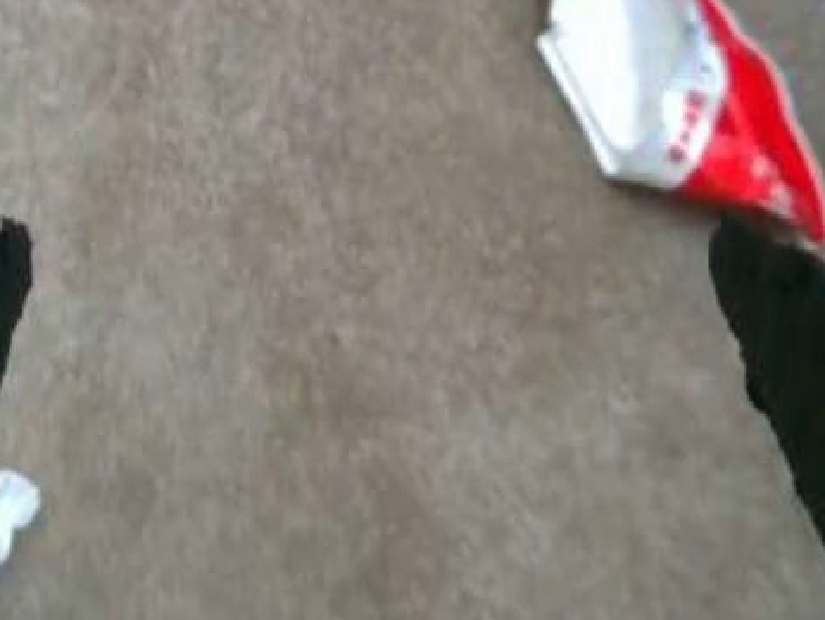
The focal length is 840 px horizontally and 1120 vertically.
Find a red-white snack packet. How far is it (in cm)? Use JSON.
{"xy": [679, 75], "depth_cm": 36.1}
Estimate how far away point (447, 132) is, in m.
0.40
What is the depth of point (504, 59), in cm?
42.2
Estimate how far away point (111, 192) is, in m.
0.35
